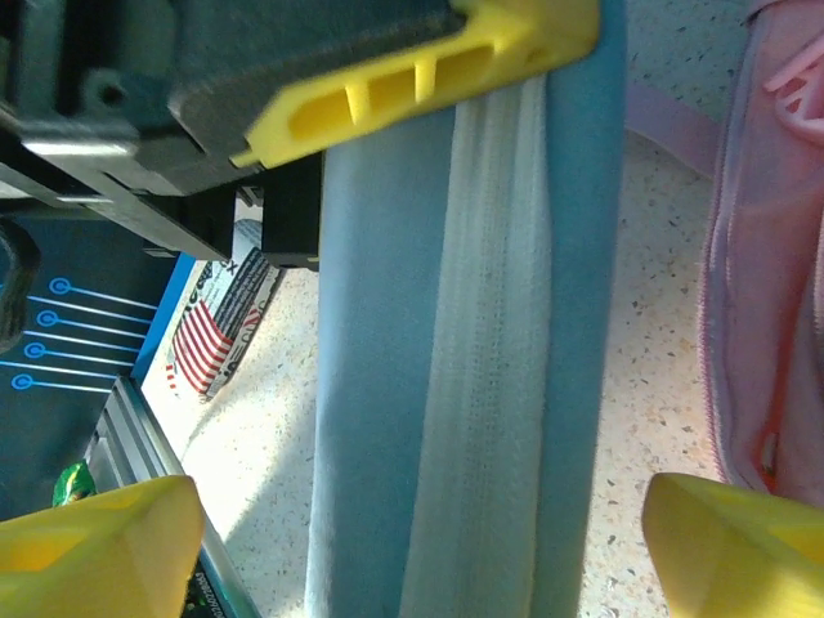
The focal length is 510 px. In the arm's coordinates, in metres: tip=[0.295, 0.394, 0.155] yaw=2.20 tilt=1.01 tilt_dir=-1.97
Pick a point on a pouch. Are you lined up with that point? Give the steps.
Pouch: pixel (374, 321)
Spot straight below the gripper: (421, 501)
Offset right in the image: about 0.002 m
Offset up in the image: about 0.031 m
Image right, in the arm's axes = (cos(yaw), sin(yaw)) = (cos(2.20), sin(2.20)) = (-0.589, 0.808)
Image up, in the arm's axes = (-sin(yaw), cos(yaw)) = (-0.808, -0.589)
Move = offset right * image right + offset up * image up = 0.002 * (-0.589, 0.808) + 0.031 * (-0.808, -0.589) = (-0.026, -0.017) m
New position = tip + move = (0.295, 0.394) + (-0.026, -0.017) = (0.269, 0.377) m
Length of the move = sqrt((-0.026)^2 + (-0.017)^2) = 0.031 m
Lined up (within 0.02 m)? 0.031 >= 0.02, so no
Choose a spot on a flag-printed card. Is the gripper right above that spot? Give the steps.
Flag-printed card: pixel (213, 327)
Spot straight below the gripper: (421, 501)
Offset right in the image: about -0.293 m
Offset up in the image: about 0.127 m
Image right, in the arm's axes = (cos(yaw), sin(yaw)) = (cos(2.20), sin(2.20)) = (-0.589, 0.808)
Image up, in the arm's axes = (-sin(yaw), cos(yaw)) = (-0.808, -0.589)
Move = offset right * image right + offset up * image up = -0.293 * (-0.589, 0.808) + 0.127 * (-0.808, -0.589) = (0.070, -0.312) m
New position = tip + move = (0.295, 0.394) + (0.070, -0.312) = (0.365, 0.082) m
Length of the move = sqrt(0.070^2 + (-0.312)^2) = 0.320 m
Lined up (within 0.02 m)? 0.320 >= 0.02, so no
